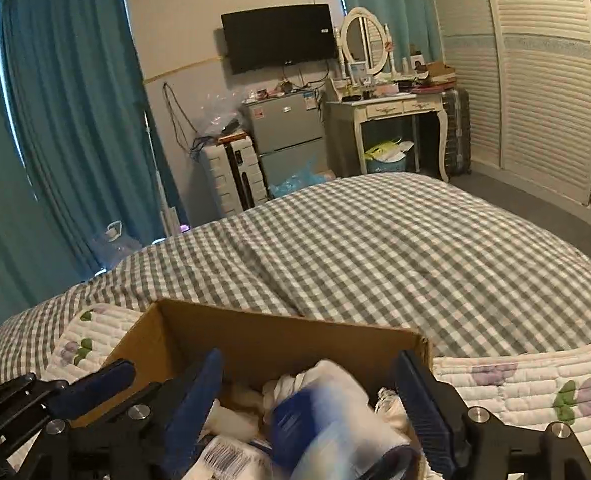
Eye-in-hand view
Which one's further back, point column 312, row 218 or the checked bedspread near column 386, row 254? -> Point column 312, row 218.
Which one's further back, point column 161, row 254 or the small fridge near column 285, row 133? -> The small fridge near column 285, row 133.
Which one's further back, point column 235, row 393 or the dressing table near column 391, row 113? -> The dressing table near column 391, row 113.
Which one's further back, point column 471, row 185 or point column 87, row 353? -> Point column 471, row 185.
Which one's further back, point column 553, row 416 or point column 406, row 132? -> Point column 406, row 132.
Say how far point column 406, row 132 is from the checked bedspread near column 386, row 254. -> 212.4 cm.
how far away is the dressing table near column 391, row 113 from the small fridge near column 285, row 133 -> 69.5 cm.
